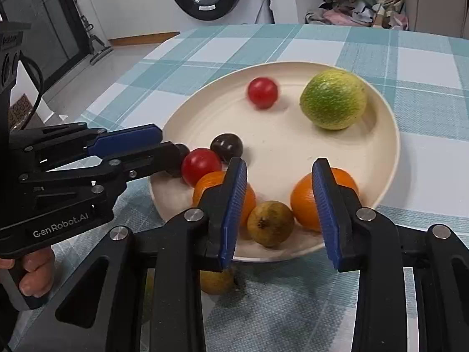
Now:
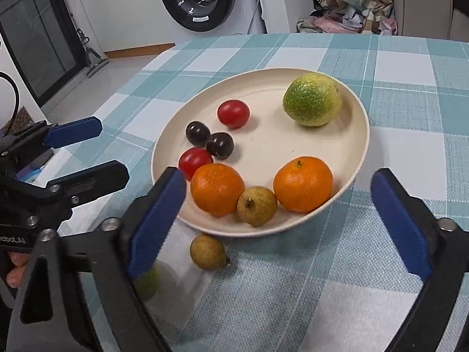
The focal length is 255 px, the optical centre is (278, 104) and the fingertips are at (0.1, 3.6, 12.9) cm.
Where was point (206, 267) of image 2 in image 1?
[210, 292]
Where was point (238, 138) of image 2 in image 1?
[248, 140]
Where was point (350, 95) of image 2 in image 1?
[376, 96]
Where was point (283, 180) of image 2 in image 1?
[302, 195]
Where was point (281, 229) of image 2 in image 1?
[299, 253]
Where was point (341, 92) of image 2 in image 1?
[367, 92]
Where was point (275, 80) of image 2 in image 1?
[289, 75]
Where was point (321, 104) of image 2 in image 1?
[345, 105]
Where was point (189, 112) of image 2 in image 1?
[193, 107]
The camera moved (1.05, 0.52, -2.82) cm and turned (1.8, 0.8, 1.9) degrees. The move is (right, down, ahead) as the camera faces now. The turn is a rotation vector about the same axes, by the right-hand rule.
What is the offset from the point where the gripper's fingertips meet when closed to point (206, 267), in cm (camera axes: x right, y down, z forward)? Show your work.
Match in image 1: (210, 292)
Lens distortion: too large to triangulate
Estimated depth ≈ 13.5 cm
Right of the camera ≈ -4.6 cm
Down from the camera ≈ 10.5 cm
From the fingertips = (right, down, depth) - fingertips = (-4.6, 10.5, 13.5) - (0.1, 3.6, 12.9) = (-4.7, 6.9, 0.6) cm
Between the fingers? no
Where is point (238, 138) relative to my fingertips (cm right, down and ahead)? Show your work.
Match in image 1: (248, 140)
Lens distortion: small
With the camera's turn undone = (248, 140) rotated by (-1.8, -0.8, -1.9) degrees = (246, 149)
Shift in y = 149 - 138 = 11 px
Pixels from centre = 149 - 104 = 45 px
Depth = (focal length * move down - pixels from centre * move ahead) / shift = (255 * 0.52 - 45 * (-2.82)) / 11 = (132.6 - (-126.9)) / 11 = 259.5 / 11 = 23.6 cm
Right of the camera = (x - centre x) * depth / focal length = (238 - 278) * 23.6 / 255 = -3.7 cm
Down from the camera = (y - centre y) * depth / focal length = (138 - 104) * 23.6 / 255 = 3.1 cm
From the fingertips = (right, down, depth) - fingertips = (-3.7, 3.1, 23.6) - (0.1, 3.6, 12.9) = (-3.8, -0.5, 10.7) cm
Between the fingers? no
